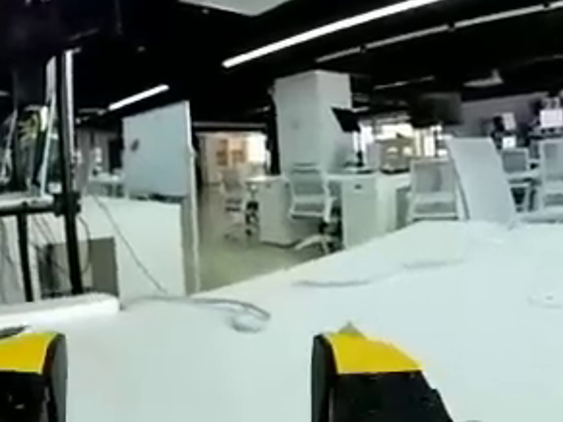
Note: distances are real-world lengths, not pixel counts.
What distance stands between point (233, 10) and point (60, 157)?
3232 mm

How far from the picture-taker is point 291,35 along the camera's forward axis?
4.701 metres

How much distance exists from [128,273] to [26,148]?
0.890 meters

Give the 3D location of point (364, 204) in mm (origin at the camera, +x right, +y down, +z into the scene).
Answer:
(783, -49, 3777)

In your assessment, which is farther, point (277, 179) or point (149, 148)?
point (277, 179)

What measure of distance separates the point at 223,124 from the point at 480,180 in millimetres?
4389

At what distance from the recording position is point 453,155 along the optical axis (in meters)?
1.366

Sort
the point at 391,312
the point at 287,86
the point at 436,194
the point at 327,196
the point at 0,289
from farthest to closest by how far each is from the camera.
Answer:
1. the point at 287,86
2. the point at 327,196
3. the point at 436,194
4. the point at 0,289
5. the point at 391,312

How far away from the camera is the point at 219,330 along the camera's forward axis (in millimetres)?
486

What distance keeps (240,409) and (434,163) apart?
3633 mm

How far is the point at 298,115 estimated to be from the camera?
555.2 centimetres

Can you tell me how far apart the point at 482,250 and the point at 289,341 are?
1.732ft

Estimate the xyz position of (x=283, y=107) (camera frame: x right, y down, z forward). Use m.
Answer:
(0.049, -1.456, 5.667)

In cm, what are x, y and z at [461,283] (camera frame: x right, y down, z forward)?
(29.3, 12.2, 60.7)

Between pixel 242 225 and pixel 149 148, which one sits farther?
pixel 242 225

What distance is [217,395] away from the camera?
33.3 centimetres

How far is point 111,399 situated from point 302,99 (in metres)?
5.458

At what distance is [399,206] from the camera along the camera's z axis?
13.046 ft

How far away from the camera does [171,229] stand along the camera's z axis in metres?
2.119

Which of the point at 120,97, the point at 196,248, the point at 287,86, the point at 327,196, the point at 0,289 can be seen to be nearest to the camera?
the point at 0,289

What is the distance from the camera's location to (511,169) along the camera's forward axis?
479.8cm

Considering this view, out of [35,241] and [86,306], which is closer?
[86,306]

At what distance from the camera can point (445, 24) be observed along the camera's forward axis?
184.59 inches
